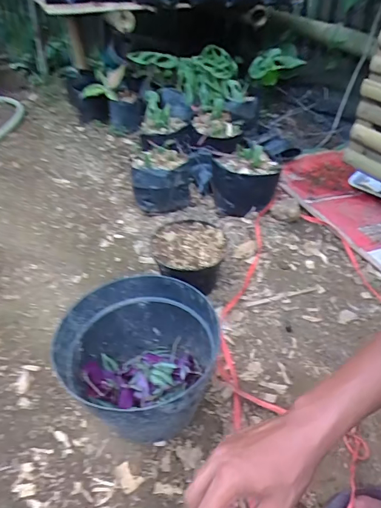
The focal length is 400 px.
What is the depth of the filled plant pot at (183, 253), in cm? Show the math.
Edge pixels: (151, 236), (219, 268)
Actual size ≈ 15.2 cm
Size in pixels = √((219 - 151)² + (268 - 236)²) = 75 px
Distance from the camera = focal length · actual size / size in pixels = 400 · 15.2 / 75 = 81.1 cm
